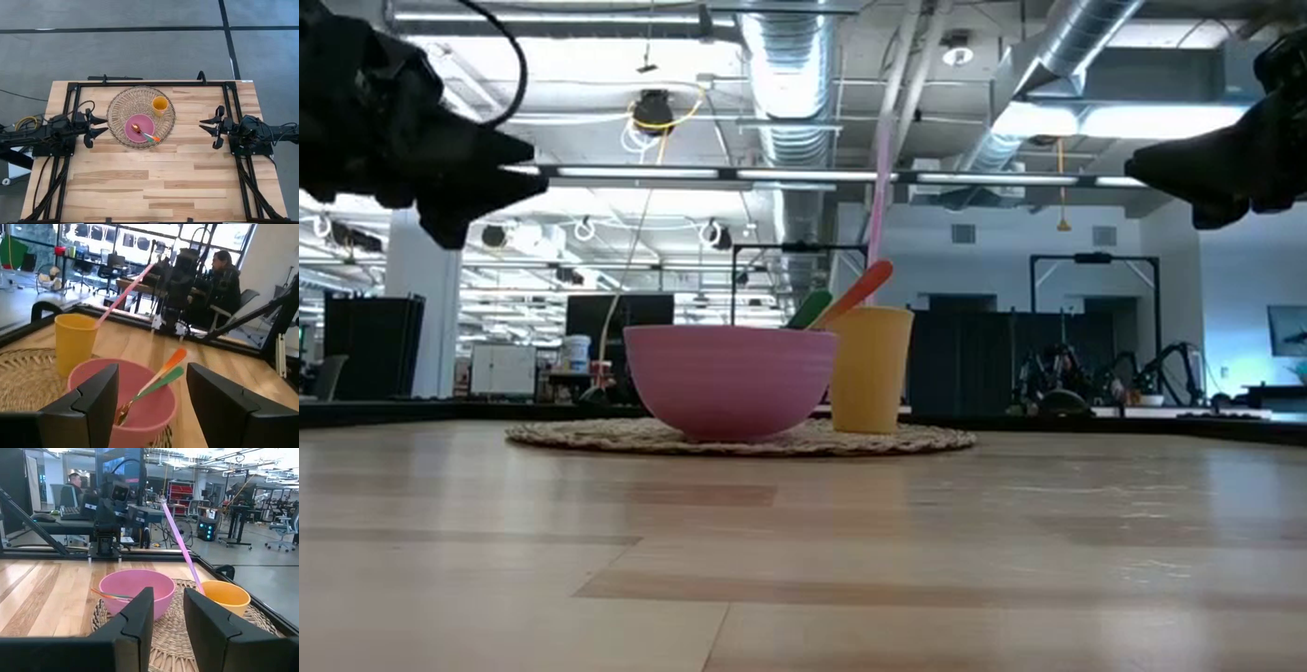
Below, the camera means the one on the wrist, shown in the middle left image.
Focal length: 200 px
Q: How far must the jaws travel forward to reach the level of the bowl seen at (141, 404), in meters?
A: 0.166 m from the fingertips.
